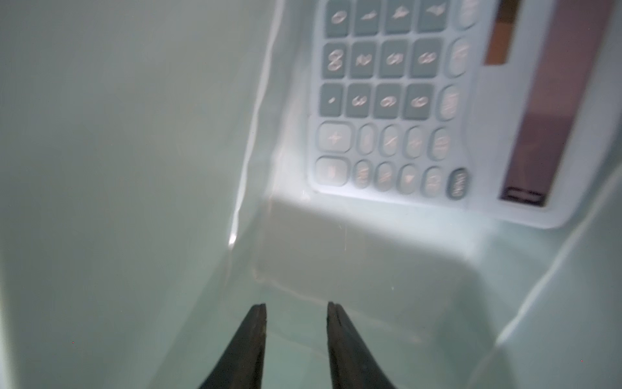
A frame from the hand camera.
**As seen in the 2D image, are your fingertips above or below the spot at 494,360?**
above

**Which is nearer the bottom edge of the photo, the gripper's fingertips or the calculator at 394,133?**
the gripper's fingertips

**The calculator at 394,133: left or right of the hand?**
right

